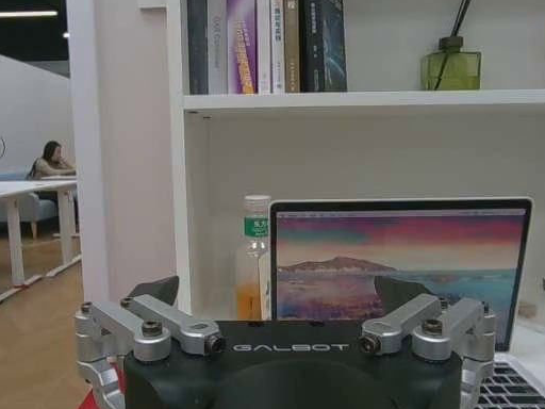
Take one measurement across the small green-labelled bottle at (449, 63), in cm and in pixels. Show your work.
Real span ≈ 9.8 cm
Opposite edges: (422, 63), (480, 63)
Apparent span = 480 - 422 = 58 px
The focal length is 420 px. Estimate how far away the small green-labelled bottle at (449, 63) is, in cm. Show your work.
Depth = focal length · real span / apparent span = 420 · 9.8 / 58 = 71.0 cm
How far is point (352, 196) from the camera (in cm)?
80.4
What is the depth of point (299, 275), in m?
0.50
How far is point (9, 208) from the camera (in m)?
2.78
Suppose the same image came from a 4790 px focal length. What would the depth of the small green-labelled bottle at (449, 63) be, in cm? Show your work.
Depth = focal length · real span / apparent span = 4790 · 9.8 / 58 = 809.3 cm
